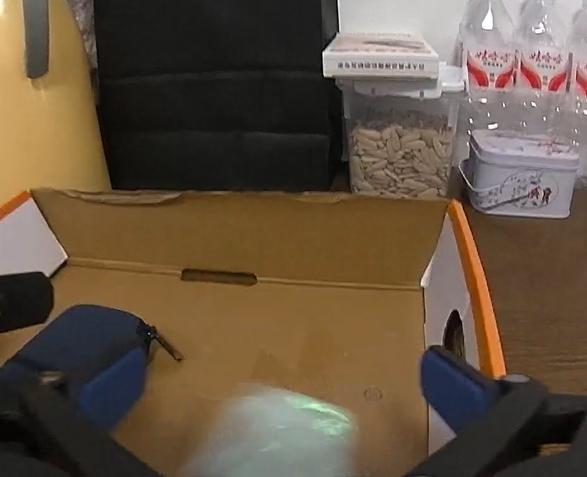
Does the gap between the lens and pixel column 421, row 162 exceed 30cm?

Yes

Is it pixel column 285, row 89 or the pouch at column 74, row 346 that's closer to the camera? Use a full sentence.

Between pixel column 285, row 89 and the pouch at column 74, row 346, the one closer to the camera is the pouch at column 74, row 346.

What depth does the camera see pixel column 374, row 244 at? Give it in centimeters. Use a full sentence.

From the look of it, pixel column 374, row 244 is 31.5cm from the camera.

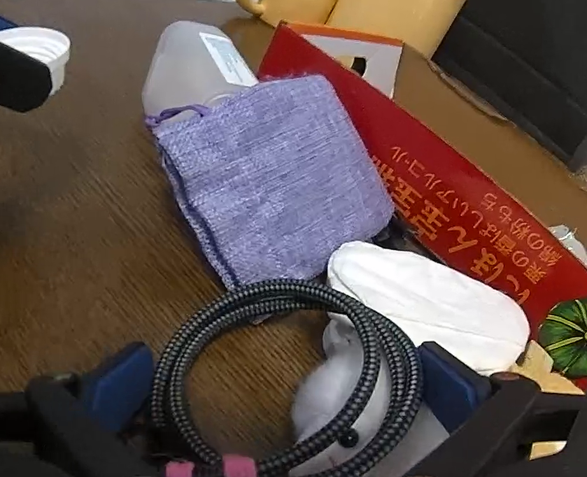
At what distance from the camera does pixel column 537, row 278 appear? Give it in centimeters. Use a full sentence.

In this image, the depth of pixel column 537, row 278 is roughly 25.7cm.

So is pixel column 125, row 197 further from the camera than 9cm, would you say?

Yes

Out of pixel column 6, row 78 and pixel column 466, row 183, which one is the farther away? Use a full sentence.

When pixel column 6, row 78 and pixel column 466, row 183 are compared by camera distance, the farther is pixel column 466, row 183.

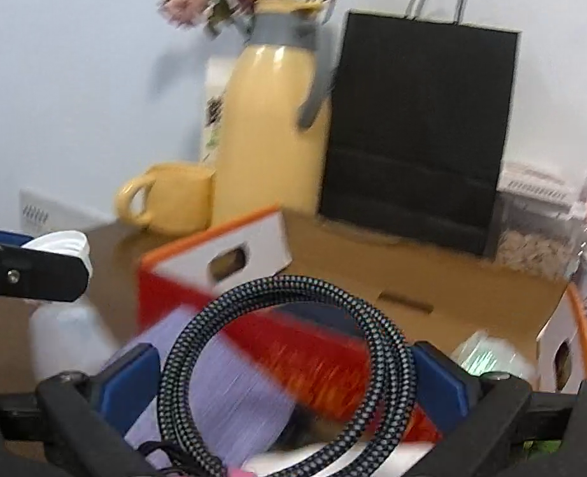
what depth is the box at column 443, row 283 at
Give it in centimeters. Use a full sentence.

The z-distance from the camera to the box at column 443, row 283 is 47.1cm.

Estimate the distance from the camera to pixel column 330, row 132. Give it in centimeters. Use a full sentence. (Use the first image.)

The distance between the lens and pixel column 330, row 132 is 45.3cm.

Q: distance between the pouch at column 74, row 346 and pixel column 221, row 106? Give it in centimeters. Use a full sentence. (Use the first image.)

A string stretched from the pouch at column 74, row 346 to pixel column 221, row 106 would measure 29.7cm.

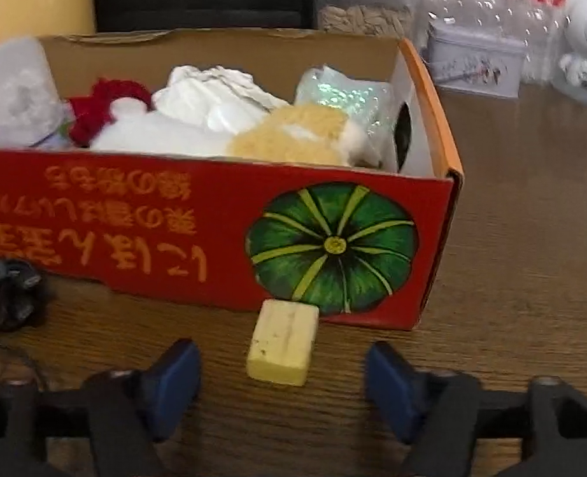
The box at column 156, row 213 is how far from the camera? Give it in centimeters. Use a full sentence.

From the lens, the box at column 156, row 213 is about 16.5cm away.

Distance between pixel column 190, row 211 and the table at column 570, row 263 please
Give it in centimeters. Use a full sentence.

The distance separating pixel column 190, row 211 and the table at column 570, row 263 is roughly 20.3cm.

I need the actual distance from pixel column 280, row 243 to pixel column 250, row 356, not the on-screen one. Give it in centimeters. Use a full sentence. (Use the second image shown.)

In the real scene, pixel column 280, row 243 and pixel column 250, row 356 are separated by 5.3cm, point to point.

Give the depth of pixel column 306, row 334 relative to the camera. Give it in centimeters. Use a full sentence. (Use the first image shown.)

The estimated depth of pixel column 306, row 334 from the camera is 29.4cm.

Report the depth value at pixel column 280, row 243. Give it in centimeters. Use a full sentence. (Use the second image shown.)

The picture puts pixel column 280, row 243 at a depth of 20.9cm.

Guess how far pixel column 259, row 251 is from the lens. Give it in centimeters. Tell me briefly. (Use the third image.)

The depth at pixel column 259, row 251 is 49.0cm.

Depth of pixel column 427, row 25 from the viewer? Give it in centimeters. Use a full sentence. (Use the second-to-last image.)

The distance from the camera to pixel column 427, row 25 is 57.9cm.

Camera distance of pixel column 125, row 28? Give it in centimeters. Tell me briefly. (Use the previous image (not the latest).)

Measured from the camera, pixel column 125, row 28 is 95.0cm away.

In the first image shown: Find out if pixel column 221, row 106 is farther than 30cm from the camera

Yes

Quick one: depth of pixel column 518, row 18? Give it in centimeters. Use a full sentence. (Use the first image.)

The picture puts pixel column 518, row 18 at a depth of 44.1cm.

